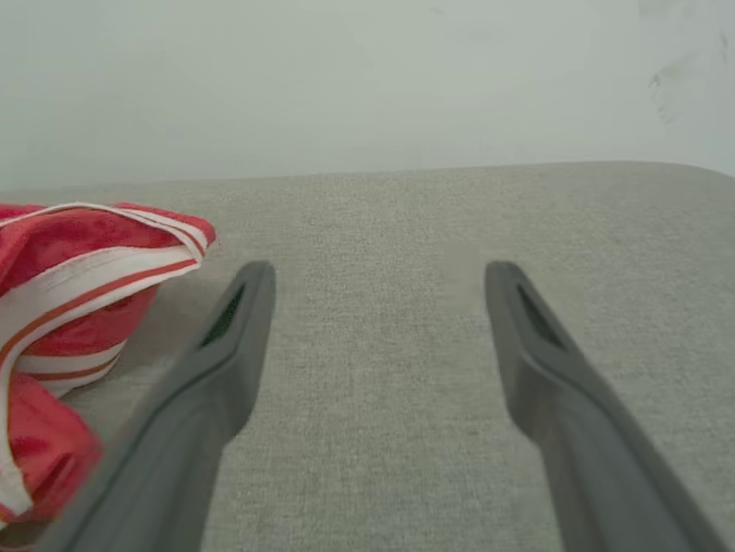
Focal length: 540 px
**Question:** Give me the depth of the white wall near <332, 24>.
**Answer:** 20.2 inches

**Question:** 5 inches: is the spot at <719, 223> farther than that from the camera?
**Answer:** yes

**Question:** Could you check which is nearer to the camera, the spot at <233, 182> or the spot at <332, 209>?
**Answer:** the spot at <332, 209>

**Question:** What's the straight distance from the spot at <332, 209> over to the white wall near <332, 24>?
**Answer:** 10.1 inches

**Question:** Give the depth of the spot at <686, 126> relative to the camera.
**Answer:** 23.1 inches

